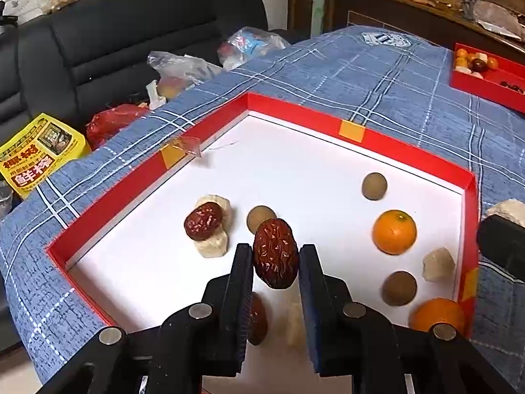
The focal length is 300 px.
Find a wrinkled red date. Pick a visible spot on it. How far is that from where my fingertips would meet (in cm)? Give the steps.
Where the fingertips would meet: pixel (268, 255), depth ≈ 13.1 cm
Wrinkled red date: pixel (276, 257), depth ≈ 11.5 cm
Ahead = object depth - fingertip depth = 11.5 - 13.1 = -1.6 cm
Right of the fingertips ≈ 0.3 cm
Down from the fingertips ≈ -0.4 cm
Distance = √(ahead² + right² + down²) = √((-1.6)² + 0.3² + (-0.4)²) = 1.7 cm
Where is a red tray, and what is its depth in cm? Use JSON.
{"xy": [517, 103], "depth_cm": 39.1}
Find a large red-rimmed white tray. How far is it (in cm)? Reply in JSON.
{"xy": [300, 161], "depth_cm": 27.6}
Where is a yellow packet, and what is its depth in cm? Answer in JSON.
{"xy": [47, 142], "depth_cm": 62.8}
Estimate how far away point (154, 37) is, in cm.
97.3
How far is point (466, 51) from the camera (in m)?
0.522
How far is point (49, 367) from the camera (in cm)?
12.1
